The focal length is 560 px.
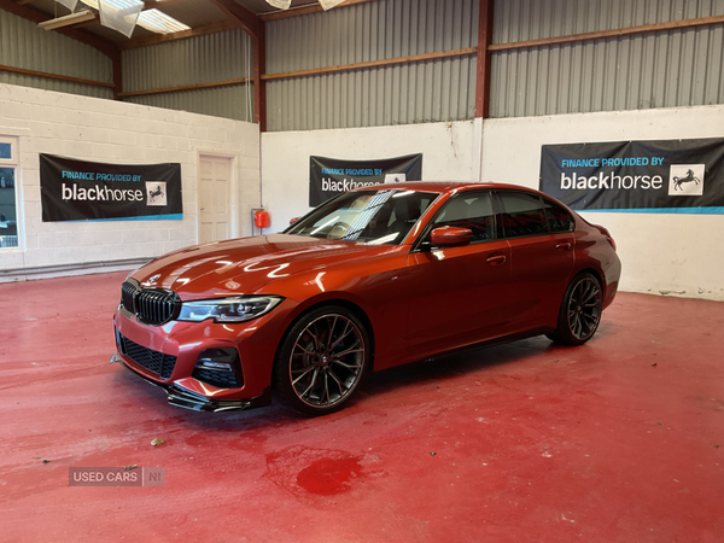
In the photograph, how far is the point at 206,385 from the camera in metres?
3.03

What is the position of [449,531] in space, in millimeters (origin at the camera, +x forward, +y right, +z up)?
(2260, 353, -1051)

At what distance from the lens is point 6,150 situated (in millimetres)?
8156

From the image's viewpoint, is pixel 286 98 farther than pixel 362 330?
Yes

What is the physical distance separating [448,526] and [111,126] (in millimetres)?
9043

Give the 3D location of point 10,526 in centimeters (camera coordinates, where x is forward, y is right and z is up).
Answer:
(223, -140, -102)

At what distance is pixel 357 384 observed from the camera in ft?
11.4

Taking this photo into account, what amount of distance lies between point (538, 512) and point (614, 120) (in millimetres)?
7427

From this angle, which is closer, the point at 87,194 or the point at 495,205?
the point at 495,205

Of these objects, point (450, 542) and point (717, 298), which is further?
point (717, 298)

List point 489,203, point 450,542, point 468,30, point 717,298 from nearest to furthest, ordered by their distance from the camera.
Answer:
point 450,542
point 489,203
point 717,298
point 468,30

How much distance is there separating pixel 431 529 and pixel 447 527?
67 millimetres

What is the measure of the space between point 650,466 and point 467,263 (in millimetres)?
1658

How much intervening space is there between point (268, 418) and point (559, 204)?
10.0ft

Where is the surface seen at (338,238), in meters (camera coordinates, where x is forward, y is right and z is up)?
(3.94, -0.17, 0.23)

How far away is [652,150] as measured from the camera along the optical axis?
8070 mm

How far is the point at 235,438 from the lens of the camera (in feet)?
10.1

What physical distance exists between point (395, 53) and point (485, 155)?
9.11 feet

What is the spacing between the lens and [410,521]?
2320mm

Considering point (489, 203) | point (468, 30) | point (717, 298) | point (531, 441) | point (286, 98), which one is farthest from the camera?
point (286, 98)

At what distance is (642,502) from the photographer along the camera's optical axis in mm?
2506

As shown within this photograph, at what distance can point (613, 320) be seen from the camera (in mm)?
6363

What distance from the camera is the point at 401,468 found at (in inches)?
109
